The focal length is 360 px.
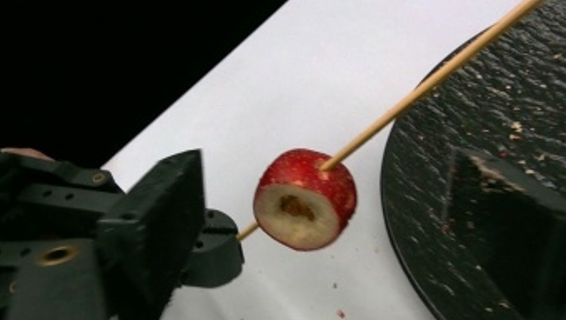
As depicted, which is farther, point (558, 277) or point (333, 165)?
point (333, 165)

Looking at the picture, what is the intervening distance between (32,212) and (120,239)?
116mm

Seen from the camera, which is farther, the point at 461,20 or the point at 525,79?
the point at 461,20

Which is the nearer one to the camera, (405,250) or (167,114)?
(405,250)

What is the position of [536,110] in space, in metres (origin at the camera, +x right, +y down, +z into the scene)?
(0.120, -0.023, 0.164)

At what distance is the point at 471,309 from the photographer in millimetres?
121

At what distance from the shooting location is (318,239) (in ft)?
0.39

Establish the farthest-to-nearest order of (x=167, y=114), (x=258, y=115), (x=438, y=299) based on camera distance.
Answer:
(x=167, y=114), (x=258, y=115), (x=438, y=299)

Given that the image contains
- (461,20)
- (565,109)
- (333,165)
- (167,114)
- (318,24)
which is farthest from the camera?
(167,114)

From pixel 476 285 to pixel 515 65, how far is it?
0.397ft

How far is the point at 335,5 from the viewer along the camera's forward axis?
0.39 metres

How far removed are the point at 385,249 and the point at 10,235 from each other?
0.16m

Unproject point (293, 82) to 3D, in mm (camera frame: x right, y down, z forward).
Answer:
(10, -70, 328)

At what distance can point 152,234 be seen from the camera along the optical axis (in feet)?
0.23

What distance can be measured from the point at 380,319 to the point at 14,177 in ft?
0.55

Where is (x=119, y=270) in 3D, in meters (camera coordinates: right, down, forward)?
(-0.030, 0.020, 0.067)

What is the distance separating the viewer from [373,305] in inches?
6.36

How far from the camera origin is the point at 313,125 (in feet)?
0.89

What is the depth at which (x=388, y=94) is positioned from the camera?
0.25 metres

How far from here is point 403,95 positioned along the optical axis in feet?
0.78

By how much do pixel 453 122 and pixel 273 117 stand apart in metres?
0.16

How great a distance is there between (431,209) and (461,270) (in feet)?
0.10

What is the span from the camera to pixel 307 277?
0.623 feet
